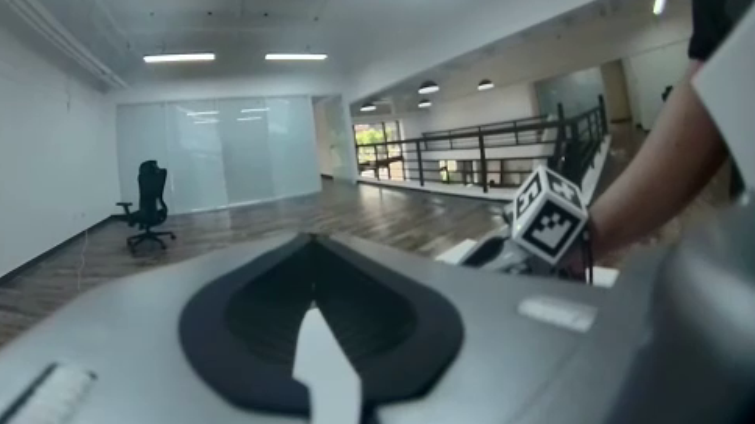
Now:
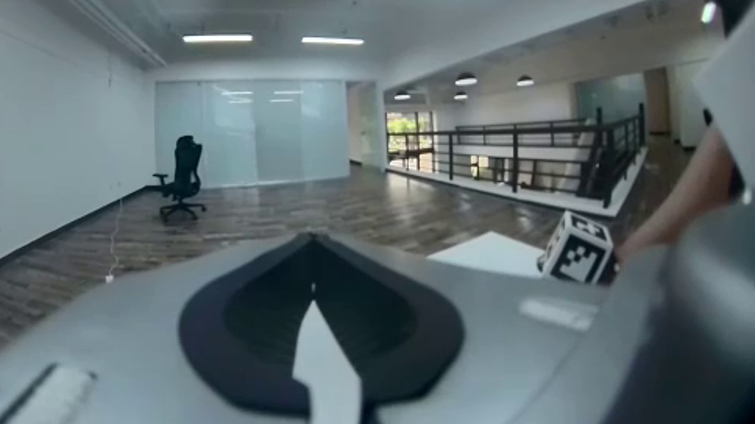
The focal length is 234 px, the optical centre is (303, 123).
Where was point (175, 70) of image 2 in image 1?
[136, 92]
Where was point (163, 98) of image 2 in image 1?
[124, 122]
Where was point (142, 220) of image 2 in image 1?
[109, 252]
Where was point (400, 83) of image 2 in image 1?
[365, 95]
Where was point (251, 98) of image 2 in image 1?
[217, 118]
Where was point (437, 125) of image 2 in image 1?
[404, 133]
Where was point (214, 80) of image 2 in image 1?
[177, 101]
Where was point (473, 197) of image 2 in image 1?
[446, 201]
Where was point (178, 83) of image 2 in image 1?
[140, 105]
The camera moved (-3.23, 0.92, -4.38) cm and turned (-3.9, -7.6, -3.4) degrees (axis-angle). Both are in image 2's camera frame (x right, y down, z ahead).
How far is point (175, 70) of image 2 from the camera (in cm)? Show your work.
Match in image 1: (136, 92)
Lens distortion: too large to triangulate
Depth ≈ 430.4 cm
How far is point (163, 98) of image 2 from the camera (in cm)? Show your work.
Match in image 1: (124, 122)
Lens distortion: too large to triangulate
Depth ≈ 423.9 cm
